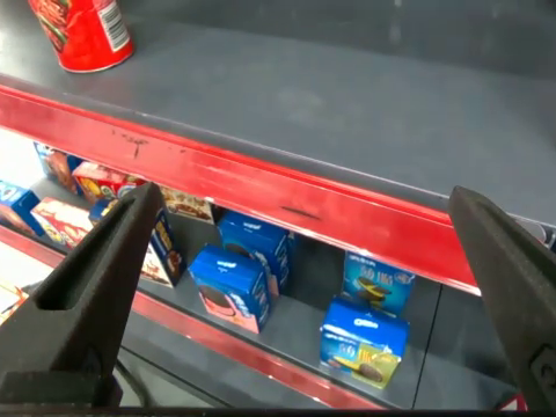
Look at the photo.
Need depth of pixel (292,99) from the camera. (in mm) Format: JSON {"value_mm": 284}
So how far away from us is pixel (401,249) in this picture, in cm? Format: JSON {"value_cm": 22.8}
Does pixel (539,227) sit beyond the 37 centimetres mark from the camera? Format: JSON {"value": false}
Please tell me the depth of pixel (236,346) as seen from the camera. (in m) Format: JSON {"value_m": 0.601}
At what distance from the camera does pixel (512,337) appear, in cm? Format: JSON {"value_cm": 8.9}
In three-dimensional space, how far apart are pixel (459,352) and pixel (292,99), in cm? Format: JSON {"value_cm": 47.8}
